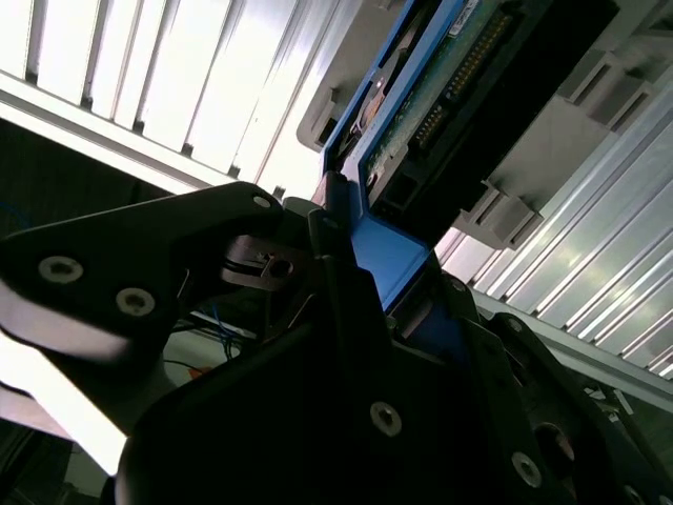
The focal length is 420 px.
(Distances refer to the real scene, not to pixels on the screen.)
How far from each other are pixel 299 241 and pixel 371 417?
0.06 metres

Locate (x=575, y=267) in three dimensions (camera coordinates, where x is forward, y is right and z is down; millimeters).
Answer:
(383, 223, 16)

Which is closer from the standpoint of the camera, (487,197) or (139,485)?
(139,485)

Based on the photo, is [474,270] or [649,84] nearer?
[649,84]

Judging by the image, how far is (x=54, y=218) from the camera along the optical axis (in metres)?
1.30

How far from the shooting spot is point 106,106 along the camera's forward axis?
31.4 centimetres

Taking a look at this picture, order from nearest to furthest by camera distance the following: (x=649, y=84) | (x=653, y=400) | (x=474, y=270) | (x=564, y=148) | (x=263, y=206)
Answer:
(x=263, y=206) → (x=649, y=84) → (x=564, y=148) → (x=474, y=270) → (x=653, y=400)

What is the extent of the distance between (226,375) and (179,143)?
29.9 centimetres

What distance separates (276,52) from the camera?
29.3 centimetres

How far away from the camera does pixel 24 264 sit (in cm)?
6.7

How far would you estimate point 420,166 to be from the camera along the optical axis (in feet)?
0.41

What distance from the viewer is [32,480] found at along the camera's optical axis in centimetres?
178.0

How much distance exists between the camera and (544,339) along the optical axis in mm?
430

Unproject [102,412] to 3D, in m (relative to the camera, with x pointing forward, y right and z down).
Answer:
(0.063, -0.036, 0.025)

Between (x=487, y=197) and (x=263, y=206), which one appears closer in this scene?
(x=263, y=206)

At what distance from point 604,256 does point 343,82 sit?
0.28 m

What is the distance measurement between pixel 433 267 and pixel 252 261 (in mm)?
57

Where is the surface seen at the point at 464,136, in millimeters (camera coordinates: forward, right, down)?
(116, 36, -32)

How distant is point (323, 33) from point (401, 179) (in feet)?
0.68

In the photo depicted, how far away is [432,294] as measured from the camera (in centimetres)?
12.6

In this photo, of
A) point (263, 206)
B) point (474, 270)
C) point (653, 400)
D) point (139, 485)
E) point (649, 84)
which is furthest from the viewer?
point (653, 400)

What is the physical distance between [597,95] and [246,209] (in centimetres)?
30.0

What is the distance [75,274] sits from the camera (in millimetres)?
69
